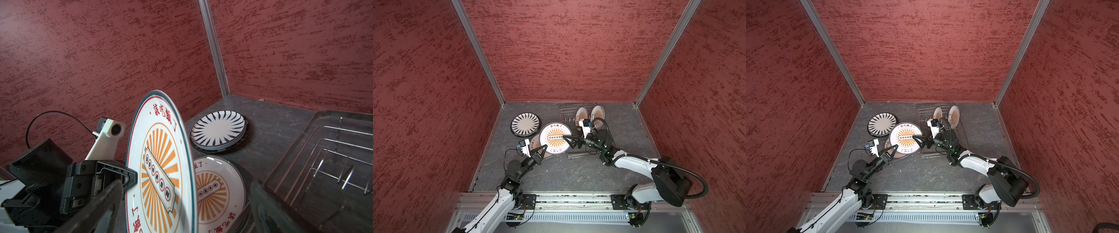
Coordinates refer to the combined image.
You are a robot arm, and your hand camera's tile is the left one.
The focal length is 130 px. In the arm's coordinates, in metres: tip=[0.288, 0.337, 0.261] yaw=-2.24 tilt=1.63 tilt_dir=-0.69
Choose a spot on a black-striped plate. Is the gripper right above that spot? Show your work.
Black-striped plate: pixel (217, 129)
Where the gripper would land: (182, 187)
Offset right in the picture ≈ 0.065 m
Offset up in the picture ≈ 0.370 m
Picture right, in the arm's axes = (cos(yaw), sin(yaw)) = (cos(-2.24), sin(-2.24)) = (-0.620, -0.784)
Picture up, in the arm's axes = (-sin(yaw), cos(yaw)) = (0.784, -0.620)
Move = offset right · picture right + offset up · picture up = 0.065 · (-0.620, -0.784) + 0.370 · (0.784, -0.620) = (0.250, -0.280) m
Goal = tip + move = (0.288, 0.337) + (0.250, -0.280) = (0.538, 0.057) m
Length of the move = √(0.250² + (-0.280)²) = 0.375 m
Lined up (within 0.02 m)? 0.375 ≥ 0.02, so no
